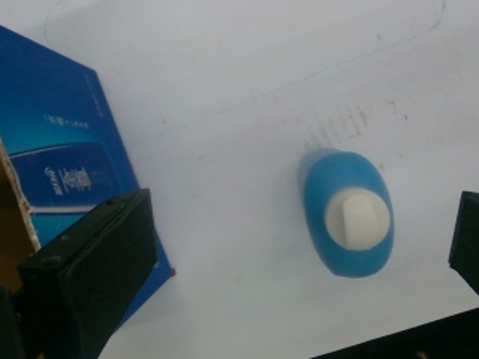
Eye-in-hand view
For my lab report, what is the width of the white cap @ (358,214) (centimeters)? The white cap @ (358,214) is roughly 3.4 centimeters across.
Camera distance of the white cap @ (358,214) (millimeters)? The white cap @ (358,214) appears at a camera distance of 168 millimeters.
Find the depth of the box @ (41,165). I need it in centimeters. The distance from the camera to the box @ (41,165) is 22.1 centimeters.
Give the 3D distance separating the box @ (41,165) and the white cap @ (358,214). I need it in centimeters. The estimated distance from the white cap @ (358,214) to the box @ (41,165) is 21.1 centimeters.
